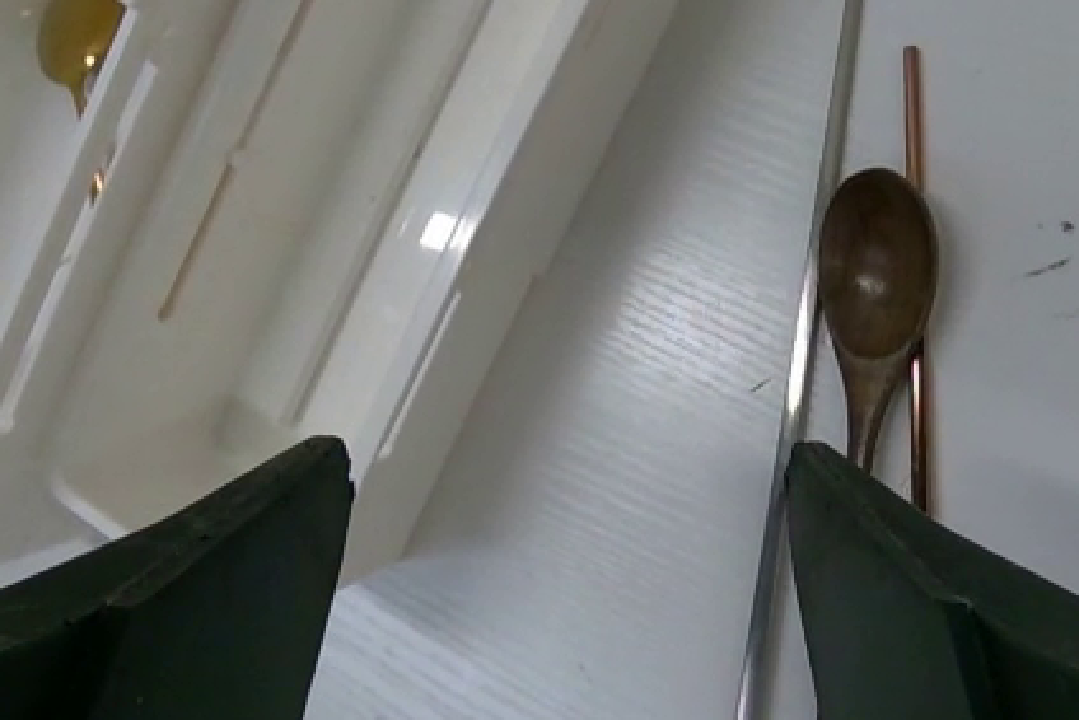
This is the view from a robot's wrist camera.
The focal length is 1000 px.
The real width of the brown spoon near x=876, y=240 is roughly 1.0 in.
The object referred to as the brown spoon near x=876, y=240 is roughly 2.7 in long.
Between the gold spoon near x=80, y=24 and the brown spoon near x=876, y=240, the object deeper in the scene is the gold spoon.
